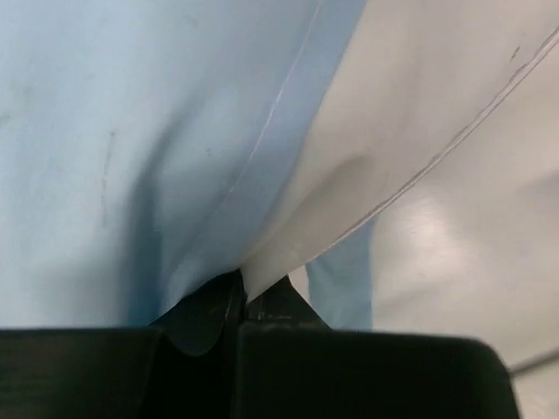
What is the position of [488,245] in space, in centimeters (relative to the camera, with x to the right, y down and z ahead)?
(20.3, 3.5, 42.2)

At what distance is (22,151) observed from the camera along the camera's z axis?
0.685 feet

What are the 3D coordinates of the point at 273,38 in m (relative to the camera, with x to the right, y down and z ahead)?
(-0.003, -0.081, 0.203)

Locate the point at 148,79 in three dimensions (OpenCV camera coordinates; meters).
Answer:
(-0.061, -0.060, 0.199)

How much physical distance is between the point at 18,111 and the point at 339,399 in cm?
23.1

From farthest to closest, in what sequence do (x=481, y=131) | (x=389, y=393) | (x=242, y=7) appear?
(x=481, y=131) > (x=242, y=7) > (x=389, y=393)

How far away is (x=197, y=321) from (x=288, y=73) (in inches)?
5.84

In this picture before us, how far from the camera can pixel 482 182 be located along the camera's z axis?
407 millimetres

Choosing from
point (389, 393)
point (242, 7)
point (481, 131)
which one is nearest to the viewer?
point (389, 393)

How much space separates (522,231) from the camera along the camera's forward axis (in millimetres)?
422

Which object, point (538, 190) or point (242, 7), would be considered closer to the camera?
point (242, 7)

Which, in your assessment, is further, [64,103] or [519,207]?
[519,207]

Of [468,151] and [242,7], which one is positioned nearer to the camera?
[242,7]

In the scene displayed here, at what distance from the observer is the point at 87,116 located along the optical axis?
0.664 feet

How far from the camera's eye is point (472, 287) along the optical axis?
431mm

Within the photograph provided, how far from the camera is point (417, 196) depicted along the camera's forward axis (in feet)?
1.328

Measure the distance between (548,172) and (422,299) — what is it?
16.8 centimetres

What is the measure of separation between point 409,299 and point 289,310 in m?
0.367

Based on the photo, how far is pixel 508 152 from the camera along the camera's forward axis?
1.321ft

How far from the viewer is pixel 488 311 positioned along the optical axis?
1.439 feet

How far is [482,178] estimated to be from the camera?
0.406 meters

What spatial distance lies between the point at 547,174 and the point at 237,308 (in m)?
0.416

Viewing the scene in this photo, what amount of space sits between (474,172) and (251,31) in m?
0.284
